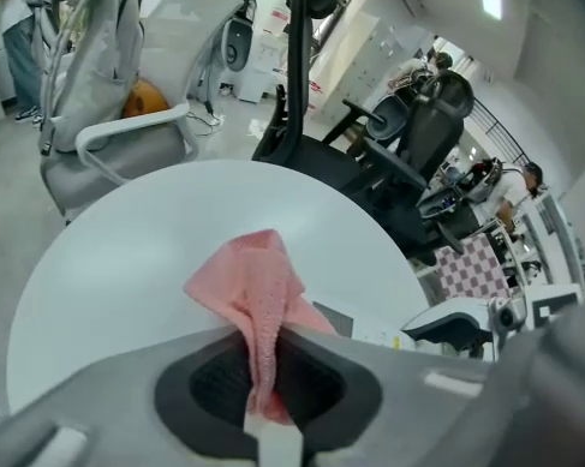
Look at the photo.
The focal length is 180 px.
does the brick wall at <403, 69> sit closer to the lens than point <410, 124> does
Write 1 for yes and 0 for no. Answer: I don't see a brick wall.
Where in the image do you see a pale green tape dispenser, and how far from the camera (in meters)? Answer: No pale green tape dispenser in view, so I can't say.
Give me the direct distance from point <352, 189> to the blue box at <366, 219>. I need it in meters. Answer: I can't see the blue box here.
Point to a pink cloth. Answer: <254, 282>
